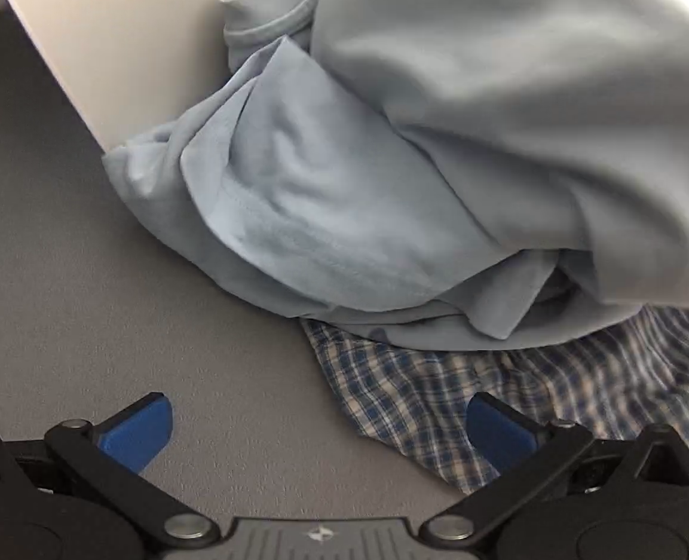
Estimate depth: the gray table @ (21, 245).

211 millimetres

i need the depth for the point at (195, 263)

207 millimetres

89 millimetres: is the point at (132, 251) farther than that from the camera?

yes

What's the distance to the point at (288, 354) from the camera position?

206 millimetres

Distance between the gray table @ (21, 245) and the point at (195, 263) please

117 millimetres

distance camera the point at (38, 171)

225 millimetres

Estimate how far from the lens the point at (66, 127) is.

235 millimetres

